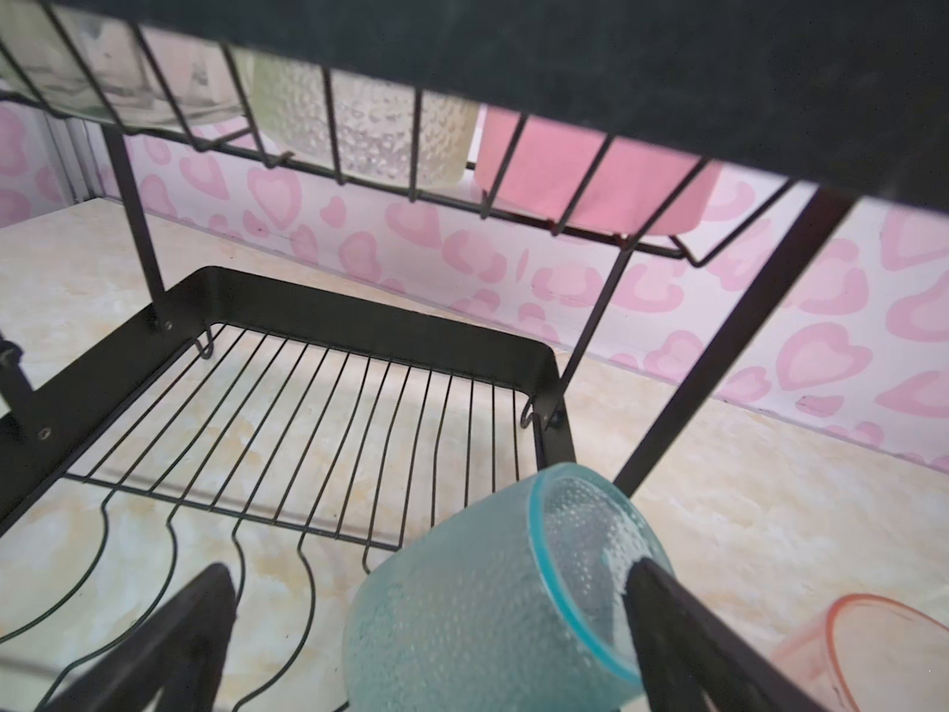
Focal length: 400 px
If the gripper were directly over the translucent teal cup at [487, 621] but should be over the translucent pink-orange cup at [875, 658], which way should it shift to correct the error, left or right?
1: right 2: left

1

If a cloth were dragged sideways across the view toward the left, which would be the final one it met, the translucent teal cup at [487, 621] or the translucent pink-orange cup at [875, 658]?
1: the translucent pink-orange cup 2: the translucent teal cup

2

